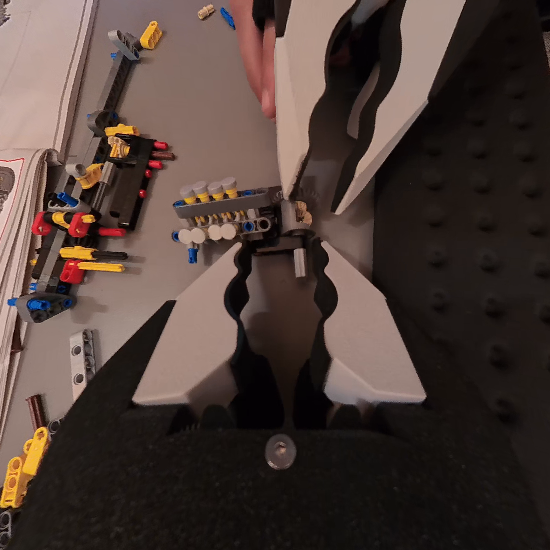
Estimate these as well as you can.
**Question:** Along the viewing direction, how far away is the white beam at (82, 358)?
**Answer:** Estimated at 15.0 cm.

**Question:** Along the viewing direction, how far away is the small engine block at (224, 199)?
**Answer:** Estimated at 13.2 cm.

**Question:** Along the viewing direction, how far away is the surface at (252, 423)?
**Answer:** Estimated at 13.5 cm.

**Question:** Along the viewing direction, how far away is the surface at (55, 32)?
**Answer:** Estimated at 24.3 cm.

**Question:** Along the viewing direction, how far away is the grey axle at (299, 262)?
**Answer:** Estimated at 13.9 cm.

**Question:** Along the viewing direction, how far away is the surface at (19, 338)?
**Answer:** Estimated at 16.8 cm.

